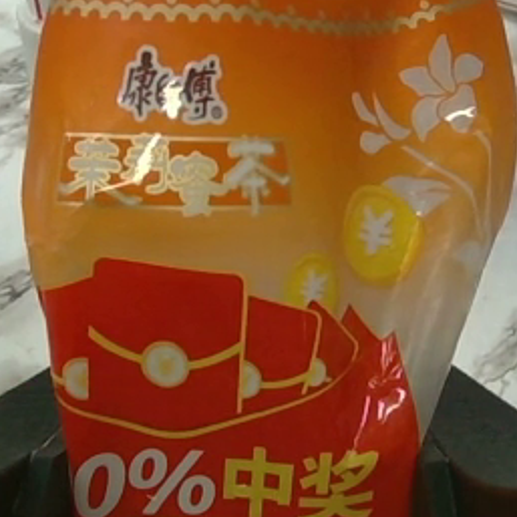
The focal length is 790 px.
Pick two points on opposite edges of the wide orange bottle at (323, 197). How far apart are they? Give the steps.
Actual size: about 5.1 cm
Edge pixels: (25, 197), (507, 197)
Apparent size = 507 - 25 = 482 px
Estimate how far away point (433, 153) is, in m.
0.084
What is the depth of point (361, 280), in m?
0.077
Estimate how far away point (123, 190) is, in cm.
7.1
